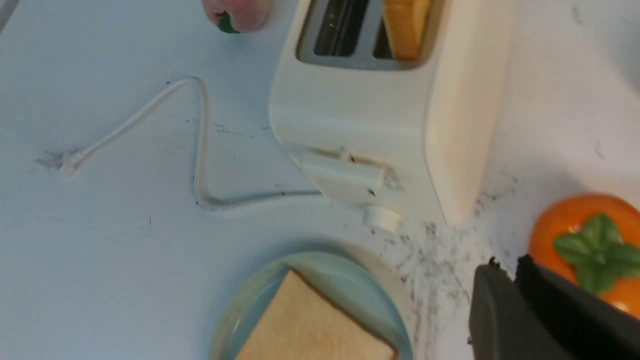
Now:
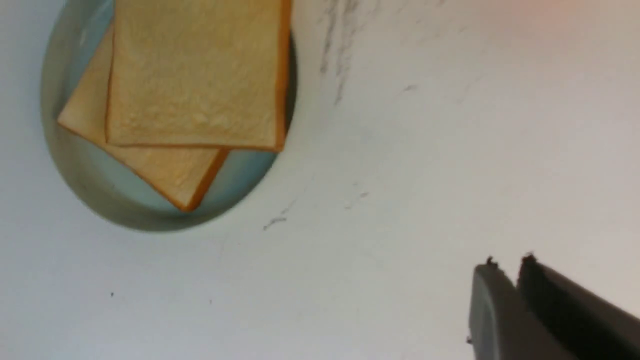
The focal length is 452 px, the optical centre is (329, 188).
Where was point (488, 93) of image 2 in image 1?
out of view
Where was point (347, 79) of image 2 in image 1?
out of view
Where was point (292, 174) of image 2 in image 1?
out of view
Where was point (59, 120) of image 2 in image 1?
out of view
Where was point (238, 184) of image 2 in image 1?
out of view
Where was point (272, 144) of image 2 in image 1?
out of view
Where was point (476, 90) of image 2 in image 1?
out of view
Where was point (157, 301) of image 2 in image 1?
out of view
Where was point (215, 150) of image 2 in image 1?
out of view
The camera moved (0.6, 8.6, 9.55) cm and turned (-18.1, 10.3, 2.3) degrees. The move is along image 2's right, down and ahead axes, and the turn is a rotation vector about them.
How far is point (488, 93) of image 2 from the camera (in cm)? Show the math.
In image 1: out of view, so can't triangulate
Depth by eye ≈ 27.8 cm
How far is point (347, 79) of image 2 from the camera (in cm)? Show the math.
In image 1: out of view, so can't triangulate
Depth by eye ≈ 29.5 cm
